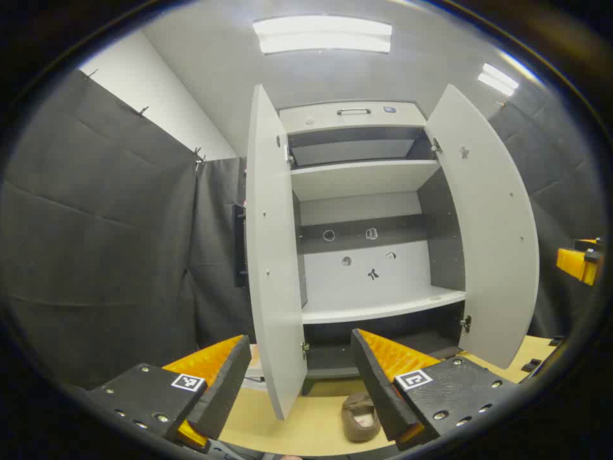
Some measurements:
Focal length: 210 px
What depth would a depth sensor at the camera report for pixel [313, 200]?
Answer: Roughly 814 mm
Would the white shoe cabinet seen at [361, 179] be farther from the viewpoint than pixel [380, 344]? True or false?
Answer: True
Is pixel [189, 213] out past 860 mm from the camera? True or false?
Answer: True
